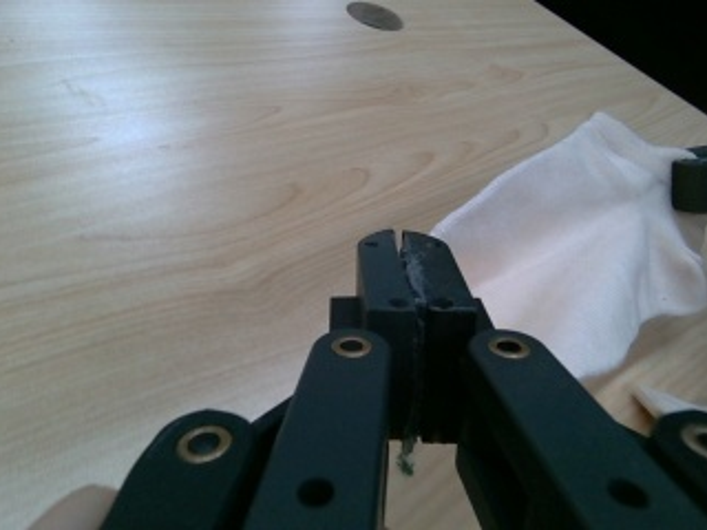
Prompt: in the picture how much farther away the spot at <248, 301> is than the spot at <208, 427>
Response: 123 mm

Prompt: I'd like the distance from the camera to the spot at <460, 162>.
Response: 286 mm

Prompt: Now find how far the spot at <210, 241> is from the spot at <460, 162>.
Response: 159 mm

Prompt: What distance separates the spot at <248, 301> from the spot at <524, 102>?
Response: 282 mm

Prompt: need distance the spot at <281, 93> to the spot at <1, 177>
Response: 151 mm

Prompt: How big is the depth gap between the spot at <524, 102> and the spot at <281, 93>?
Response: 79 mm

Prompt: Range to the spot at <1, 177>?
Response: 191 mm

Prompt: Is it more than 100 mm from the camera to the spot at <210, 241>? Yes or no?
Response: yes

